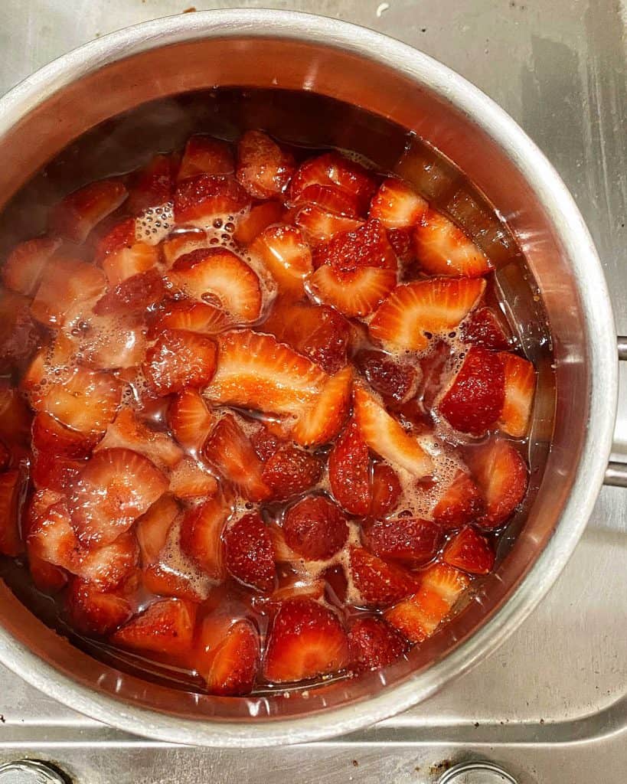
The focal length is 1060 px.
Work out how far the red strawberry chunk @ (304, 643) is from the camera's viewpoint. [inches] Leave out the unit.
11.7
What's the z-distance of the strawberry @ (423, 311) from the camera (inches)? Leave out the unit.
12.2
Give me the range from the camera to pixel (80, 306). [inches] Leave out the unit.
12.1
Depth estimate for pixel (80, 226), please. [inches] Leave out the unit.
12.2
Pixel (102, 131): more than 20 inches from the lens or not?
No
Depth to pixel (228, 480), please. [inches] Leave out the unit.
12.0
